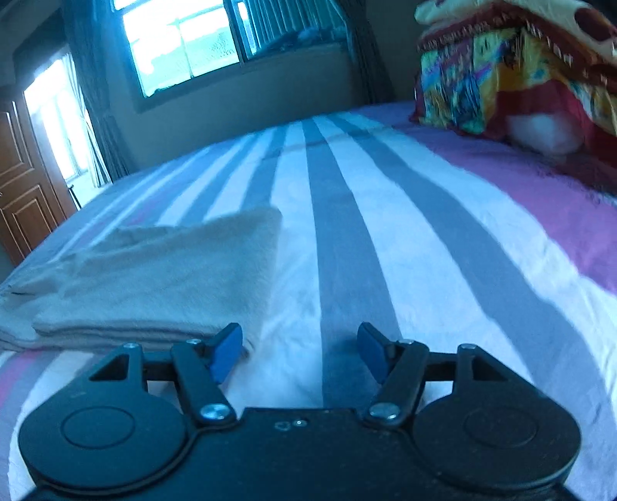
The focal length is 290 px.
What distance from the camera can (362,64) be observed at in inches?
61.11

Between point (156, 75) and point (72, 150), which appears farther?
point (72, 150)

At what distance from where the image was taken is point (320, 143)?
0.605 m

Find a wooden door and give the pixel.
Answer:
(19, 185)

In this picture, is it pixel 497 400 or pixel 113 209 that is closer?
pixel 497 400

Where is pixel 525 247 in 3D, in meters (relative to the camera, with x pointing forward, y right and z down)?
(0.183, 0.181, -0.012)

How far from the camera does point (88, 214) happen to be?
0.802m

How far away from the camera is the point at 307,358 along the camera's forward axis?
0.157 metres

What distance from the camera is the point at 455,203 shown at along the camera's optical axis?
25.9 centimetres

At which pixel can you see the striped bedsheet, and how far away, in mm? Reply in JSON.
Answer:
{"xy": [335, 231], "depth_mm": 264}

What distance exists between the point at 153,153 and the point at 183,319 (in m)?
2.096

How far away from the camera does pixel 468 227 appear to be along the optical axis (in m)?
0.222

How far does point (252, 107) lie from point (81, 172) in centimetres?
324.2

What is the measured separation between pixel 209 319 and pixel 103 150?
2.263 m

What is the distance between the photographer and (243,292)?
18.9 centimetres

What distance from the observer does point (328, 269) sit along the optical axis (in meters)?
0.218

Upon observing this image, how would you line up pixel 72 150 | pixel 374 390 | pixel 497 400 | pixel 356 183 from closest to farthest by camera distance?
pixel 497 400
pixel 374 390
pixel 356 183
pixel 72 150

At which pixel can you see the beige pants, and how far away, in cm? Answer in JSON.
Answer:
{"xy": [173, 269], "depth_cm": 22.1}

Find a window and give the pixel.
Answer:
[185, 42]

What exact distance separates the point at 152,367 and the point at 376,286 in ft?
0.491

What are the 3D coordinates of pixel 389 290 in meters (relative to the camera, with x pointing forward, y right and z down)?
(0.186, 0.058, 0.018)
